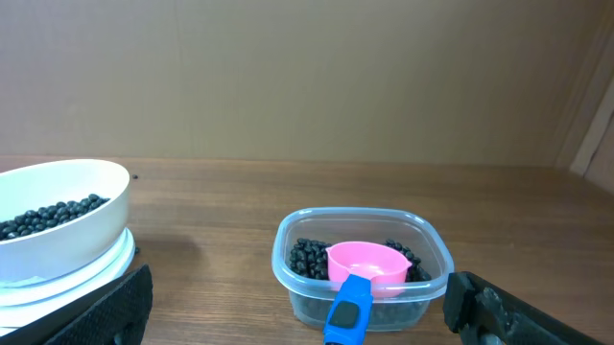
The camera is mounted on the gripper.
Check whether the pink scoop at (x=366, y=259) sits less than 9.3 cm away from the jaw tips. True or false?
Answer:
False.
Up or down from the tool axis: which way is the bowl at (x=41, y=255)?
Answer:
Down.
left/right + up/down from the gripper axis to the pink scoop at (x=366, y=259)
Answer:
5.9 cm to the right, 13.2 cm down.
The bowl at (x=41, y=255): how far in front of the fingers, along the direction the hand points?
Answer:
About 13.2 cm.
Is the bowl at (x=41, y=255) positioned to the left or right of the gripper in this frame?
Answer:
Left.
